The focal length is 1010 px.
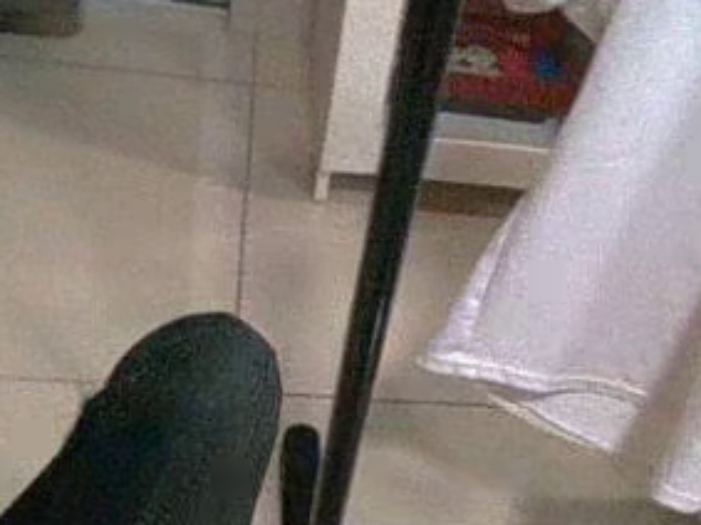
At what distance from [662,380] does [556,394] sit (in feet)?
0.232

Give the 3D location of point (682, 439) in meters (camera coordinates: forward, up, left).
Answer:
(0.607, -0.110, -0.204)

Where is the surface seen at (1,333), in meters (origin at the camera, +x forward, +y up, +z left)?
(0.954, -0.067, 0.324)

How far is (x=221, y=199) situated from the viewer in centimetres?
112.8

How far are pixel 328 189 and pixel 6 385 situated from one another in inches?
16.21

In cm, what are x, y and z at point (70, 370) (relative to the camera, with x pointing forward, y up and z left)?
(93.8, -10.0, 25.6)

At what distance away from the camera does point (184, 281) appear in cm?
103.3

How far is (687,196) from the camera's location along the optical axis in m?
0.560

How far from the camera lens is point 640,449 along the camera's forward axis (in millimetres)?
635

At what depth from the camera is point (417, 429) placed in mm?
946

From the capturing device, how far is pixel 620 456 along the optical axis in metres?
0.642

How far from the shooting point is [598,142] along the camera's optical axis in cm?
56.1

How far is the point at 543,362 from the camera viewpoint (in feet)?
2.076

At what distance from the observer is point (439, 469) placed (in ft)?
3.007

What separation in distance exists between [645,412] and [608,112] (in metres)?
0.198
